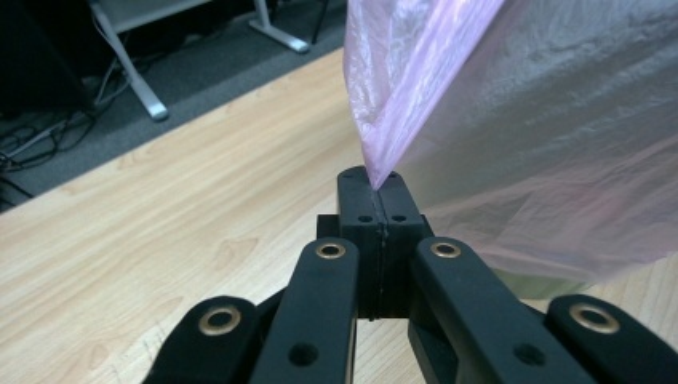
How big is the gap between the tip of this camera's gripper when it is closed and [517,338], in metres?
0.066

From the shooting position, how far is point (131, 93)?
162.3 cm

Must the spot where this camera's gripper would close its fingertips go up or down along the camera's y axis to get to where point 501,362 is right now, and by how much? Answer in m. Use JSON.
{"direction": "down", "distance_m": 0.016}

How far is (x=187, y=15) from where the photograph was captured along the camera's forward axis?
1849 mm

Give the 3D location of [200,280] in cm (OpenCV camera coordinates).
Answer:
(-10.1, 6.4, 25.1)

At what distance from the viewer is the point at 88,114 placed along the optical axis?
152.9cm

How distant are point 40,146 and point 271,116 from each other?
1.541 metres

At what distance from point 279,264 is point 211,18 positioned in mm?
2094

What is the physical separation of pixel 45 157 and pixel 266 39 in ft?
3.856

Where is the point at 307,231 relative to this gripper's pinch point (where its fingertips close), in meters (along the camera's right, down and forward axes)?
(-0.034, 0.023, 0.159)

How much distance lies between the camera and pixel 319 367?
0.158 ft

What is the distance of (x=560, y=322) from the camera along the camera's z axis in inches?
2.24

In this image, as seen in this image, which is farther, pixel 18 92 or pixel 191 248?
pixel 18 92

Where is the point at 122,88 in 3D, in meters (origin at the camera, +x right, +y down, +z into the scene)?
(-1.027, -0.490, 1.631)

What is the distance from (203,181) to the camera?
317 mm

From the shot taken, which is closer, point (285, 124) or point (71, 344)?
point (71, 344)

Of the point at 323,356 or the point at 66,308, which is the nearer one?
the point at 323,356

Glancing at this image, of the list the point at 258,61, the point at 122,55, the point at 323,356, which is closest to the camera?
the point at 323,356

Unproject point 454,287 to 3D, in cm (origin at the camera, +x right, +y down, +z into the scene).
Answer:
(2.1, 1.8, 6.4)

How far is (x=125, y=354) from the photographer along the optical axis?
22.0 cm

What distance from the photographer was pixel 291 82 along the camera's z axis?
16.50 inches

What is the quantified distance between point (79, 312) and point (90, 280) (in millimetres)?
24

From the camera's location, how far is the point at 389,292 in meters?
0.087

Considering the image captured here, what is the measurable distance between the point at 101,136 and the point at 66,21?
513 mm

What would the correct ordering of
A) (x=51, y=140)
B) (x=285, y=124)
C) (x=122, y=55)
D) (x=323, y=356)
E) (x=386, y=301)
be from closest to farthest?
(x=323, y=356) < (x=386, y=301) < (x=285, y=124) < (x=51, y=140) < (x=122, y=55)

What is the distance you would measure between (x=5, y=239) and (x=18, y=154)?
1484 millimetres

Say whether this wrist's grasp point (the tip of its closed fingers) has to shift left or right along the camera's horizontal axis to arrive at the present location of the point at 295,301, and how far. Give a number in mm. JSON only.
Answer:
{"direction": "left", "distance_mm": 17}
